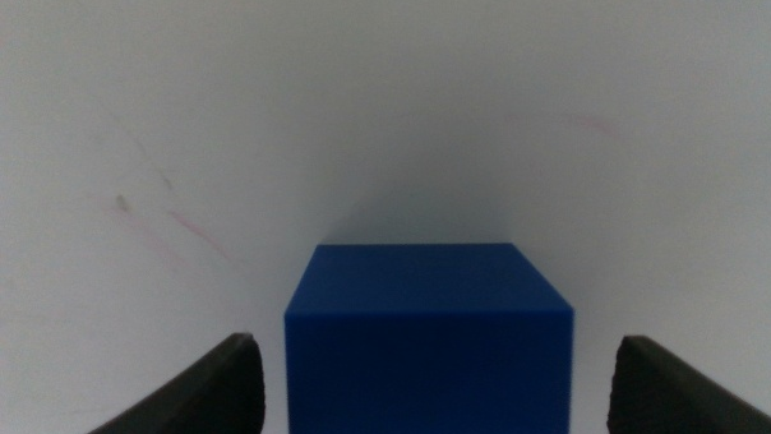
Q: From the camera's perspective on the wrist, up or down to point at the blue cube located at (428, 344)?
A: Up
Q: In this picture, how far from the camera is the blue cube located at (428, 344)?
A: 10.2cm
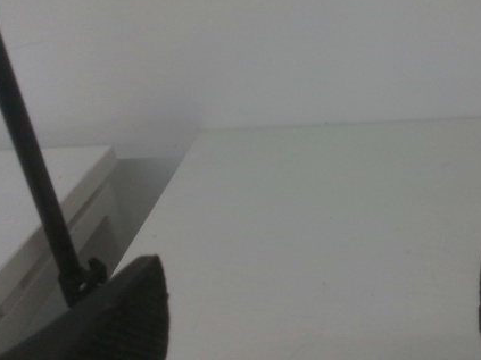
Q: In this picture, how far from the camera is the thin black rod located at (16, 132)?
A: 40.3cm
